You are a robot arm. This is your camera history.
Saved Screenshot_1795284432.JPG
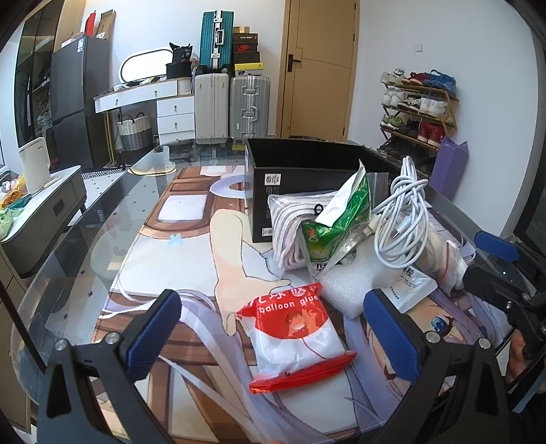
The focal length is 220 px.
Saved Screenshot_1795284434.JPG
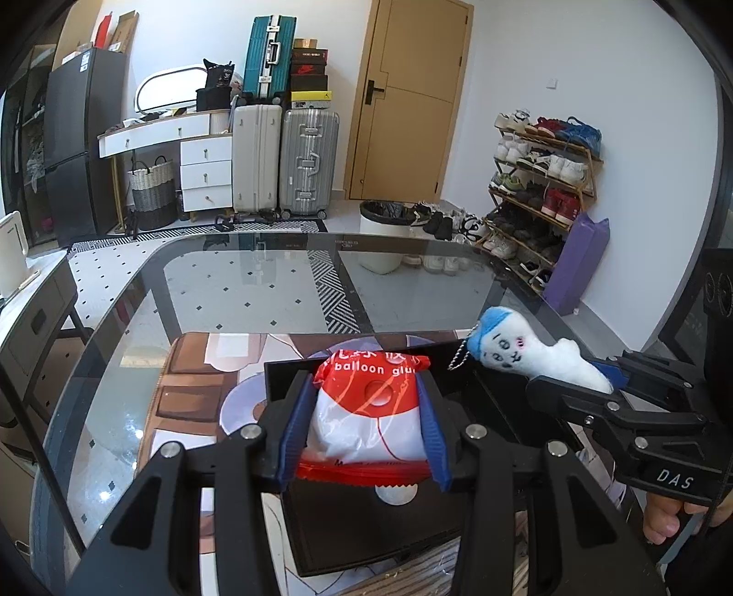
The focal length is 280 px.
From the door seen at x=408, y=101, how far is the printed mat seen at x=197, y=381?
~245.3 centimeters
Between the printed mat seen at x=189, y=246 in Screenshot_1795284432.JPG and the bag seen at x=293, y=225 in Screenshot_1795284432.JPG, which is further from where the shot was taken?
The printed mat is further away.
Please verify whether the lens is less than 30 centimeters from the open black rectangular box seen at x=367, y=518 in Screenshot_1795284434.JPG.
Yes
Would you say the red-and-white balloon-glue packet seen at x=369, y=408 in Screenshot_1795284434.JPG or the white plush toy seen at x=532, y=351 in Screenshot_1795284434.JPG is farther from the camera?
Looks like the white plush toy.
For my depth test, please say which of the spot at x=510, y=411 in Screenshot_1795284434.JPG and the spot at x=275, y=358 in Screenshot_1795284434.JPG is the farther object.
My answer is the spot at x=275, y=358 in Screenshot_1795284434.JPG.
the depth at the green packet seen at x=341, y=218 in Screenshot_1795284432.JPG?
14.1 centimeters, roughly.
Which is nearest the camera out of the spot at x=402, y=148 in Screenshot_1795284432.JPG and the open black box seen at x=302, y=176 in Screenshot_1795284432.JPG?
I'd say the open black box seen at x=302, y=176 in Screenshot_1795284432.JPG.
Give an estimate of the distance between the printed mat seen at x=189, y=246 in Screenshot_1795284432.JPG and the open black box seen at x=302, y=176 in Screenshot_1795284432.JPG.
12.2 centimeters
